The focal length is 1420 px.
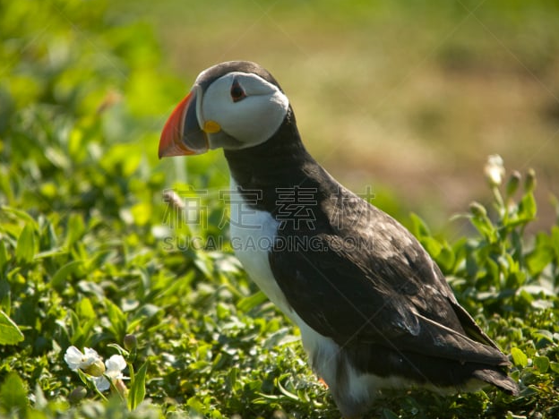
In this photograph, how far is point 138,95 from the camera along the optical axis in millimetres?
13428

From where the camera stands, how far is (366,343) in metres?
6.66

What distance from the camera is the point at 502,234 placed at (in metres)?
8.69

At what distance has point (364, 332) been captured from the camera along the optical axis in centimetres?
657

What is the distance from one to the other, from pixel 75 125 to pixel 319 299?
17.6ft

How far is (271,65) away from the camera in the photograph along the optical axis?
19219mm

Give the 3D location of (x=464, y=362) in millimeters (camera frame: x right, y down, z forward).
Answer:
(835, 689, 6428)

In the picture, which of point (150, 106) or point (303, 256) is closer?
point (303, 256)

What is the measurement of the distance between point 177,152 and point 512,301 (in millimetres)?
2331

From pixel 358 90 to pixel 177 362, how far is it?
1103 centimetres

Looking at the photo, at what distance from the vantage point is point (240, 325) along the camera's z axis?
311 inches

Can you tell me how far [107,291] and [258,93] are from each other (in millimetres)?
2213

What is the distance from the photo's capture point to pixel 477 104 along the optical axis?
1780 cm

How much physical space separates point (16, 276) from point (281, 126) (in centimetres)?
175

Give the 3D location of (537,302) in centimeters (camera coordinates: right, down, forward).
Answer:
(149, 54, 824)

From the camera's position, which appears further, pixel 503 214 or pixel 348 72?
pixel 348 72

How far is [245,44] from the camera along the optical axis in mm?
20532

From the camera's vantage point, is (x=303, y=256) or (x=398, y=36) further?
(x=398, y=36)

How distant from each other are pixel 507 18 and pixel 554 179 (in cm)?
696

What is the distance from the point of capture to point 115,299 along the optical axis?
8.50 metres

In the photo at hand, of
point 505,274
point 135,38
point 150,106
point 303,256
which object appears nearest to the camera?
point 303,256

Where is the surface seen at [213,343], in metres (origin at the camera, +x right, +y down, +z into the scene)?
(-0.37, 0.74, 7.89)

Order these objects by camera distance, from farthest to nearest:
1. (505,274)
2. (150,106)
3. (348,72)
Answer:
(348,72) > (150,106) > (505,274)
